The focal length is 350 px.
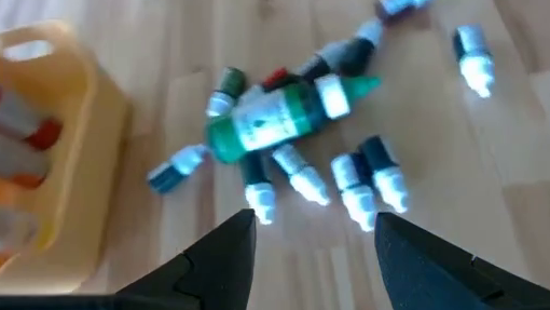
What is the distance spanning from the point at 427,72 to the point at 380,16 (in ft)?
0.199

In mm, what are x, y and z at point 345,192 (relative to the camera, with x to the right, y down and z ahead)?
(44, 24, 217)

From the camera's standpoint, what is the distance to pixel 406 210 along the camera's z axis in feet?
0.702

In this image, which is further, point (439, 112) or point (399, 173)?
point (439, 112)

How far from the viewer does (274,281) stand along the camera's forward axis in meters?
0.222

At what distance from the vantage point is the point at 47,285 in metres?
0.227

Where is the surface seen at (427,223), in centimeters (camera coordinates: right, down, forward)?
(9.3, 4.1, 20.7)

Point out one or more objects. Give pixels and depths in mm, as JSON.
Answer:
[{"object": "fat green-labelled bottle", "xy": [278, 122], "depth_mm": 238}]

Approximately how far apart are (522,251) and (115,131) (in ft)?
0.983

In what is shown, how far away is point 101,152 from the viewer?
276mm

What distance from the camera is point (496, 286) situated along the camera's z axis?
0.060 m

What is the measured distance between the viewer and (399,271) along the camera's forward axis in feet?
0.285

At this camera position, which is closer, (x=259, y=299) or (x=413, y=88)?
(x=259, y=299)

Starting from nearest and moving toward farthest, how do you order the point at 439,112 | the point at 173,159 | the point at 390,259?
the point at 390,259 < the point at 439,112 < the point at 173,159

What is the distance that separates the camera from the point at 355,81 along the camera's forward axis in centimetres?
24.0

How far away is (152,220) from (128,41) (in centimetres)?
20.7

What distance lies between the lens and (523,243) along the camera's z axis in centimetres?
18.6

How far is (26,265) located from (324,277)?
0.578 feet
